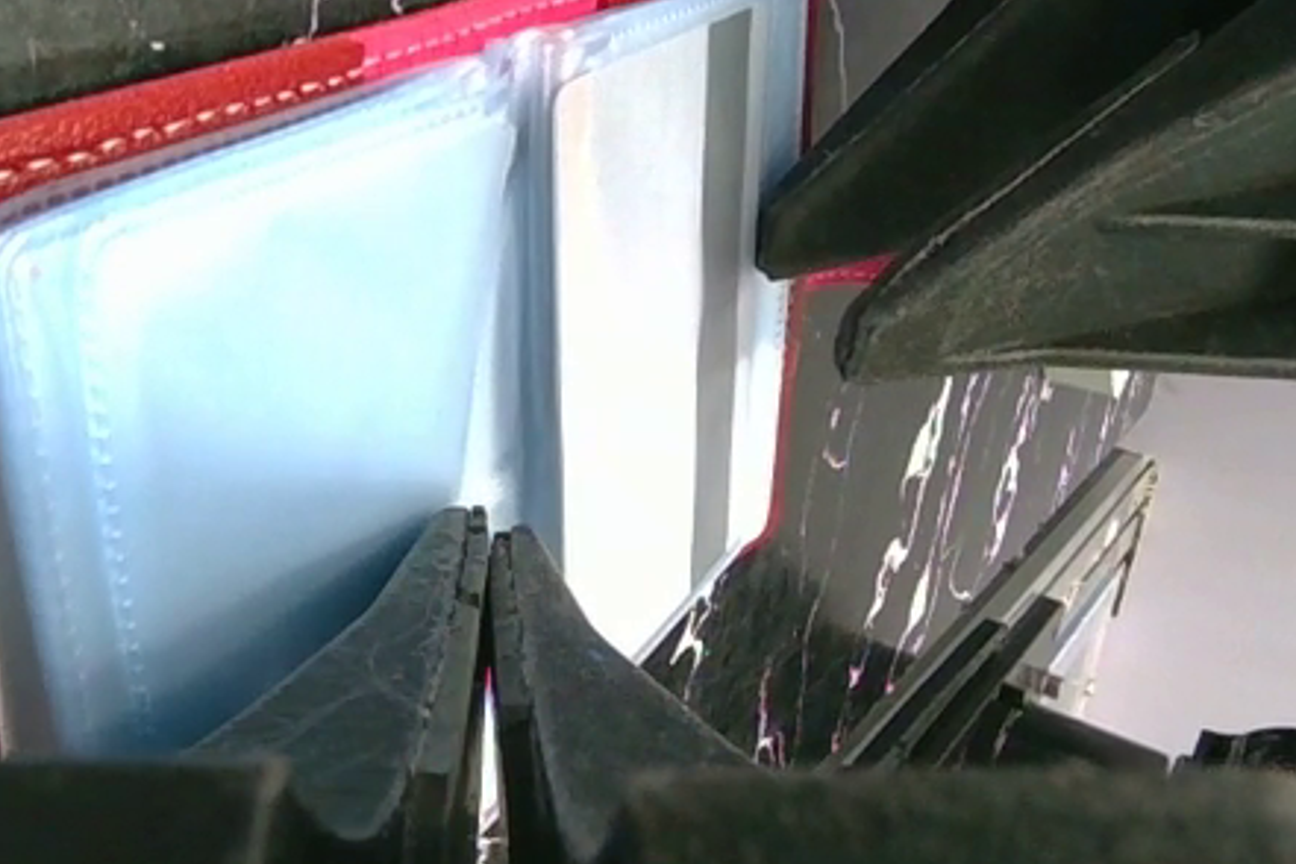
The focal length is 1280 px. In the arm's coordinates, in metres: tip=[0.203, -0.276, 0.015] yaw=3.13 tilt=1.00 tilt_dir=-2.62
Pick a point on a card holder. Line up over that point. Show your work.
Card holder: pixel (365, 318)
Going straight down, the gripper lands at: (438, 530)
Offset right in the image ≈ -0.019 m
Offset up in the image ≈ 0.035 m
Image right, in the arm's axes = (cos(yaw), sin(yaw)) = (cos(3.13), sin(3.13)) = (-1.000, 0.012)
Image up, in the arm's axes = (-sin(yaw), cos(yaw)) = (-0.012, -1.000)
Move = offset right × image right + offset up × image up = -0.019 × (-1.000, 0.012) + 0.035 × (-0.012, -1.000) = (0.019, -0.035) m
Goal = tip + move = (0.203, -0.276) + (0.019, -0.035) = (0.222, -0.311) m
Length of the move = √(0.019² + (-0.035)²) = 0.040 m
Already lined up (within 0.02 m)? 0.040 ≥ 0.02, so no
